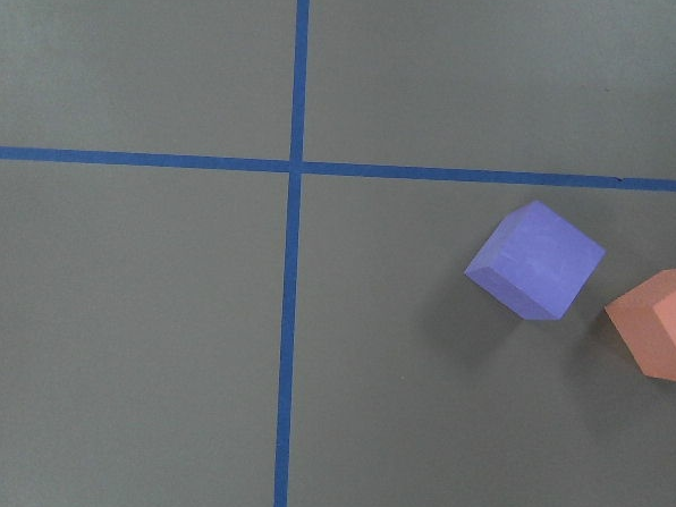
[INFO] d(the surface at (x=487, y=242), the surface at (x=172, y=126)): 26.3 cm
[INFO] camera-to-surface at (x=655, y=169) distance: 43.2 cm
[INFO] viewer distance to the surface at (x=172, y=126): 41.5 cm
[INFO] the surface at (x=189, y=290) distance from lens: 40.1 cm
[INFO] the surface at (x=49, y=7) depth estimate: 42.1 cm
